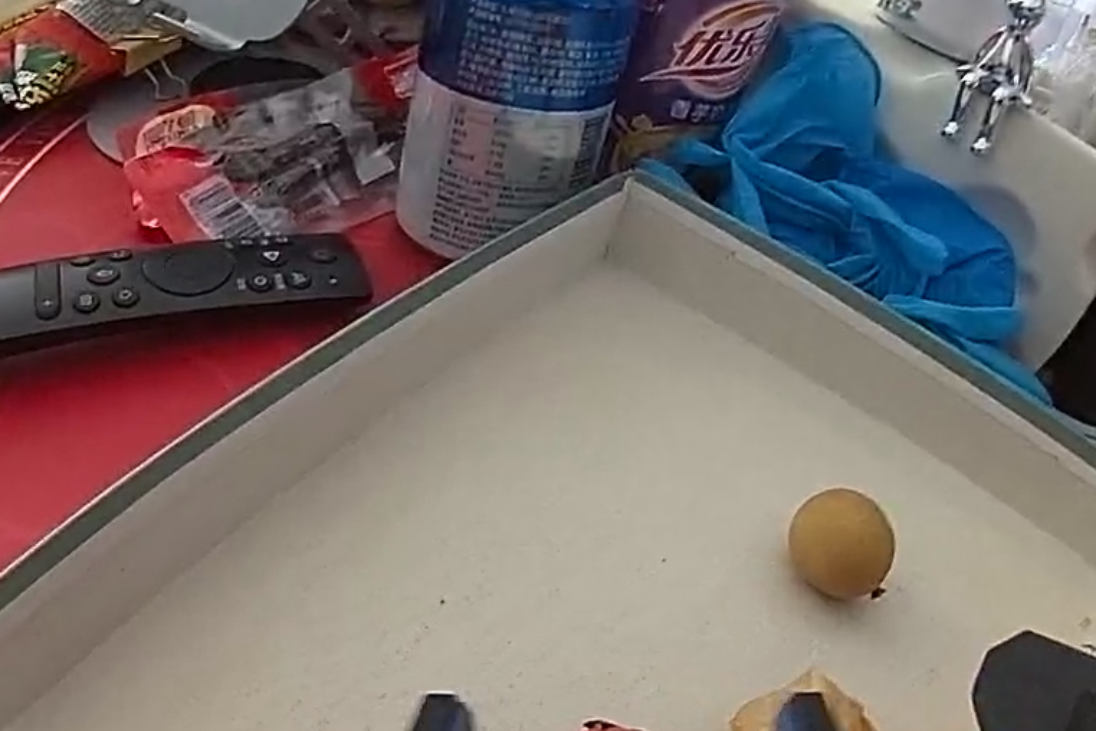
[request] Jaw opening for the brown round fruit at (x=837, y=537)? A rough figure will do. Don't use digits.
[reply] twenty-five millimetres
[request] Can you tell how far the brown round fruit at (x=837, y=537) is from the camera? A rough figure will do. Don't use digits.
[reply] two hundred two millimetres
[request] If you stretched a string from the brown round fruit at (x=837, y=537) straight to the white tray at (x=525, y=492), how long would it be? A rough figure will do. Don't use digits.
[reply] seventy-six millimetres
